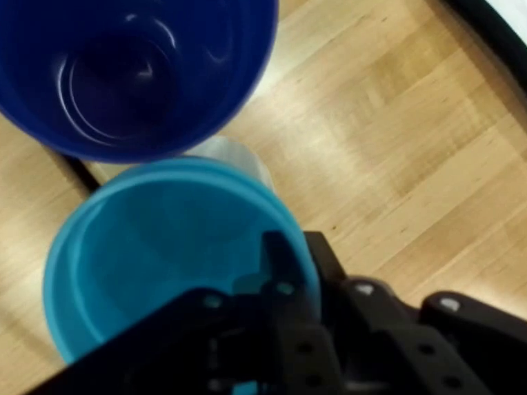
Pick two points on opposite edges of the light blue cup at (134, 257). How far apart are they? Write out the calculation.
Physical size ≈ 7.6 cm
Endpoints: (45, 275), (298, 226)
Size in pixels = sqrt((298 - 45)^2 + (275 - 226)^2) = 258 px
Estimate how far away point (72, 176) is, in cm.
28.5
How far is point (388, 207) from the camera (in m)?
0.315
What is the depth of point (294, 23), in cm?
29.6
